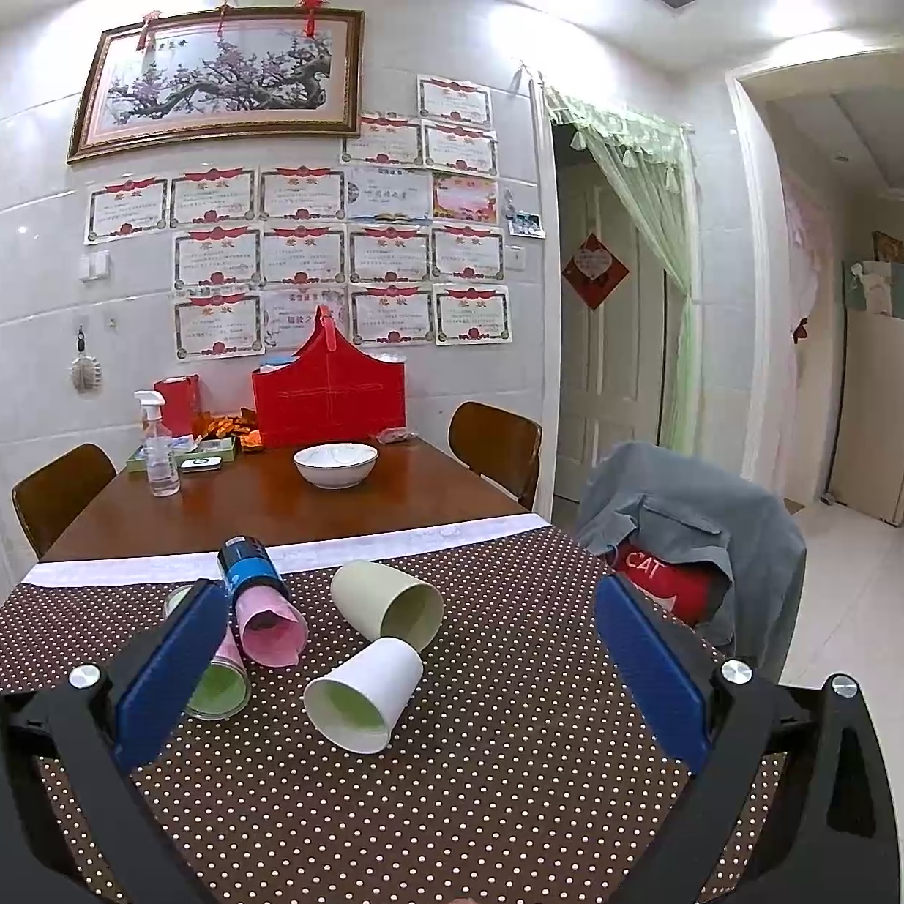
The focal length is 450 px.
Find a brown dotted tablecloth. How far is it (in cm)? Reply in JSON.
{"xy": [480, 789], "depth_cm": 25.8}
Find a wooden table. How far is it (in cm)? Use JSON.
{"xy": [277, 506], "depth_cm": 78.6}
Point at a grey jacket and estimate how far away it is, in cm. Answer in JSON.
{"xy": [693, 525], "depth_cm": 64.6}
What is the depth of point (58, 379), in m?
1.10
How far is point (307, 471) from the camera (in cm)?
84.8
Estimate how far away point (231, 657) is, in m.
0.33
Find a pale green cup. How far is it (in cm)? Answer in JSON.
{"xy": [384, 605], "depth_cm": 38.4}
